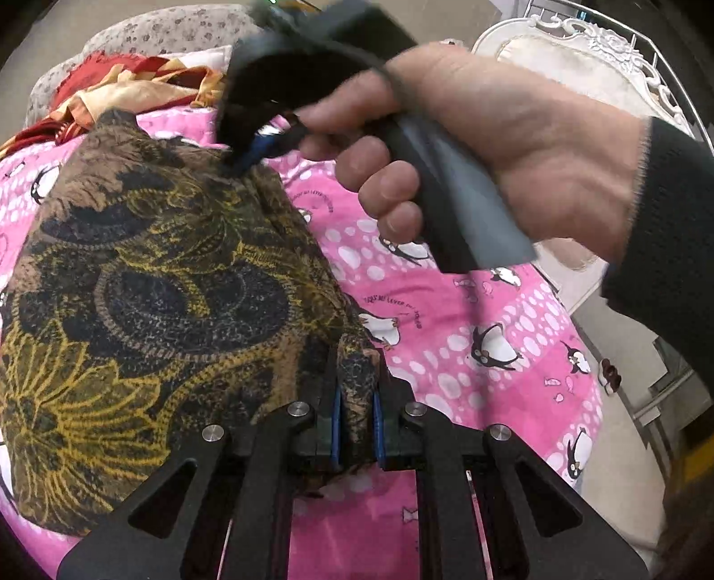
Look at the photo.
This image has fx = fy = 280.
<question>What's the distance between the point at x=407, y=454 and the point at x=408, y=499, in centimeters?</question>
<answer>Somewhere around 7.0 centimeters.</answer>
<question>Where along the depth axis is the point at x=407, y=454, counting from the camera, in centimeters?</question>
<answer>It's roughly 6.5 centimeters from the lens.</answer>
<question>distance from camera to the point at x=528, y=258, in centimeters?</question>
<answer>Looks like 8.9 centimeters.</answer>
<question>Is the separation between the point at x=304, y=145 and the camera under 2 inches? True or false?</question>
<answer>false</answer>
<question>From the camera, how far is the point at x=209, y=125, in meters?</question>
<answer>Approximately 0.251 meters.</answer>
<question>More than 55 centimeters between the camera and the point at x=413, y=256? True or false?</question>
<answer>false</answer>
